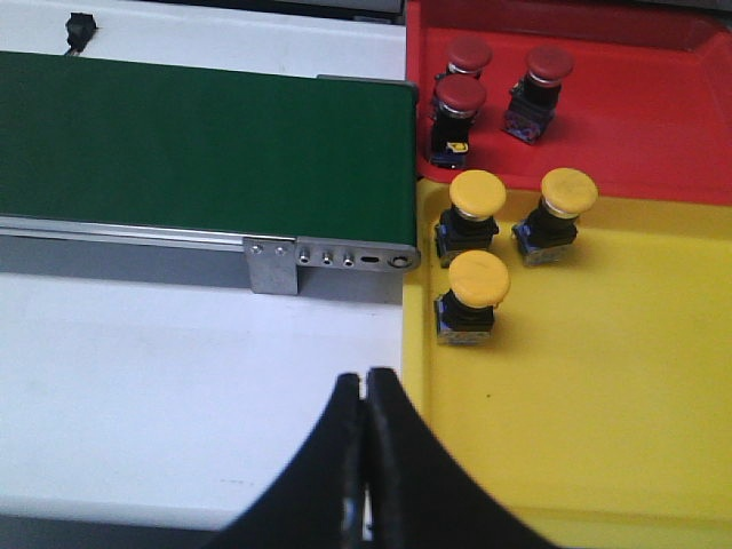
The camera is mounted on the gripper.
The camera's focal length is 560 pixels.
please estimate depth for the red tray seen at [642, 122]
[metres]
0.527
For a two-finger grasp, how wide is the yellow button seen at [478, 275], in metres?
0.036
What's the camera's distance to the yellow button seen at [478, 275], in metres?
0.339
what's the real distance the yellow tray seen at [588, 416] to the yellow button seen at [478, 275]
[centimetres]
12.6
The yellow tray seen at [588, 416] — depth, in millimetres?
371
